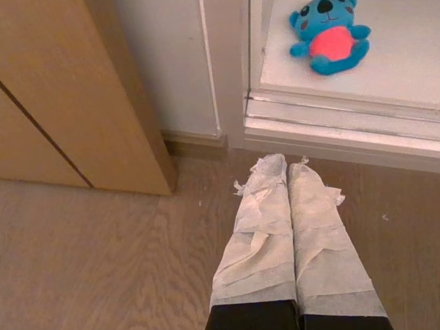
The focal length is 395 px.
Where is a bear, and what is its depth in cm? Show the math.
Pixel: (330, 34)
Endpoints: (298, 37), (370, 31)
Size in the image = √((370 − 298)² + (37 − 31)²) = 72 px
True size ≈ 13.9 cm
Distance = focal length × true size / size in the image = 395 × 13.9 / 72 = 76.3 cm
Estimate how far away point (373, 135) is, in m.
0.75
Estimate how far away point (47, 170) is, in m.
0.71
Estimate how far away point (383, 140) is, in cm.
74.4
